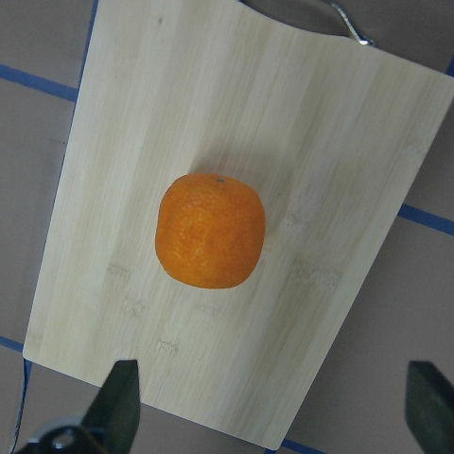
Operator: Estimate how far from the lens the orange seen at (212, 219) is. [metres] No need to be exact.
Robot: 0.25 metres
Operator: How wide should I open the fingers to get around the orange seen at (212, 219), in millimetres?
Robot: 65 millimetres
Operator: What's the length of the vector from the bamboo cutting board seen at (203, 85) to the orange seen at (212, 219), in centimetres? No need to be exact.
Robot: 9 centimetres
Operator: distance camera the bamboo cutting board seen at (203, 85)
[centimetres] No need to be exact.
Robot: 28 centimetres
